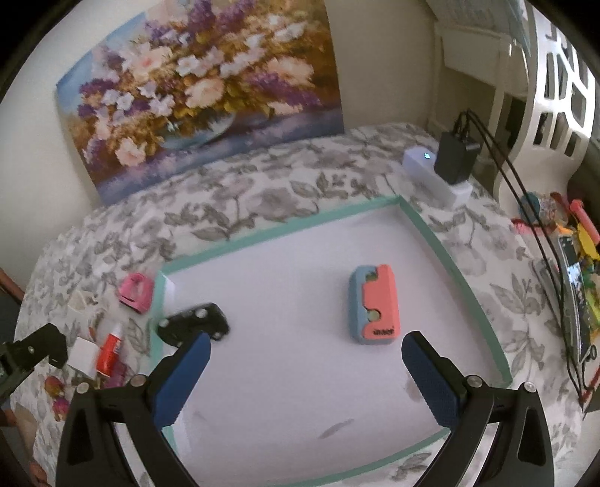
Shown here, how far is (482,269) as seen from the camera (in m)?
0.206

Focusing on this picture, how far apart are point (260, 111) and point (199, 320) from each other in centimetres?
36.8

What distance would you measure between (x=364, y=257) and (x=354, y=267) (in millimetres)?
16

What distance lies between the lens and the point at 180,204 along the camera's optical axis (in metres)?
0.337

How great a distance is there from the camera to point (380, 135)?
1.279 ft

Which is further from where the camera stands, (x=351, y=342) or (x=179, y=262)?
(x=179, y=262)

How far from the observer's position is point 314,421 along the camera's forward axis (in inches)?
6.02

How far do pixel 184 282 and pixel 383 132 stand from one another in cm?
44.6

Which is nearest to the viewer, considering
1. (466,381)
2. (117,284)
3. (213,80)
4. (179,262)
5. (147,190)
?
(466,381)

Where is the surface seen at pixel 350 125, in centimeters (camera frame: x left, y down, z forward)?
(-10.1, -29.9, 42.7)

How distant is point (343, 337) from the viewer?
190 mm

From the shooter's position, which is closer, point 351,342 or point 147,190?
point 351,342

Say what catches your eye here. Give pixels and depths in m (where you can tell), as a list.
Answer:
- painting (202, 89): 0.296 m
- blue-and-coral case (375, 306): 0.181 m
- pink band (137, 292)

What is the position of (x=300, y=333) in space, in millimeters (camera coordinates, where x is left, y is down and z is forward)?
(3, 61, 197)

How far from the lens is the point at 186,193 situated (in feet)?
1.160

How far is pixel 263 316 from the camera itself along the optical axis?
210mm

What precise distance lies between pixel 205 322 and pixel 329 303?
0.372 ft

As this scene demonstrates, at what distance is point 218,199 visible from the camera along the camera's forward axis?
327 mm
